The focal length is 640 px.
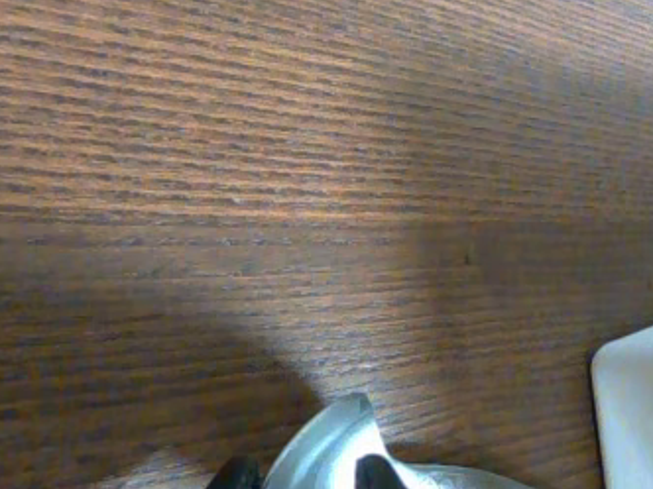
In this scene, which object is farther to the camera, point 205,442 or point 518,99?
point 518,99

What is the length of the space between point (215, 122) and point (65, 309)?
0.136 feet

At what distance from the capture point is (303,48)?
0.126m

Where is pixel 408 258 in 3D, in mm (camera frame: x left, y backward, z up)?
(-17, -137, -3)

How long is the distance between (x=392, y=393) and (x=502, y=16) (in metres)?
0.097

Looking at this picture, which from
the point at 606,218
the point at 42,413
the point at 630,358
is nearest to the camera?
the point at 42,413

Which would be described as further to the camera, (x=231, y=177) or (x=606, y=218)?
(x=606, y=218)

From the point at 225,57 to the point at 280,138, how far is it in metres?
0.018

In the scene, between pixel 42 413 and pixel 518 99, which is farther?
pixel 518 99

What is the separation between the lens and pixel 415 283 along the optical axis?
0.138m

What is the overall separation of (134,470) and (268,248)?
0.044 metres

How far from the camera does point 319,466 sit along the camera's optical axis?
11.4 cm

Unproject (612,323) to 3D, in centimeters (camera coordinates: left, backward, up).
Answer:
(-8.0, -17.8, -2.2)

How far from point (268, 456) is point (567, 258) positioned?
97 mm

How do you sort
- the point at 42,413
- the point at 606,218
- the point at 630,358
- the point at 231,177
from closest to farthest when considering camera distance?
the point at 42,413
the point at 231,177
the point at 630,358
the point at 606,218

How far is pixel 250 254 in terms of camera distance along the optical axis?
0.380 feet

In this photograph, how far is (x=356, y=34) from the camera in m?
0.134

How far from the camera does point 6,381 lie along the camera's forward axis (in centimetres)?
9.2

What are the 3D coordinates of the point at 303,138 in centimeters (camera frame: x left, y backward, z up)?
(0.4, -12.5, 2.1)

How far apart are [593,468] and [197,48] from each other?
0.143 meters

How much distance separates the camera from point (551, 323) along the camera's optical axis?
16.3 cm

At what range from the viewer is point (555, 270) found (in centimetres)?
16.5

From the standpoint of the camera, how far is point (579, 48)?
17.8cm
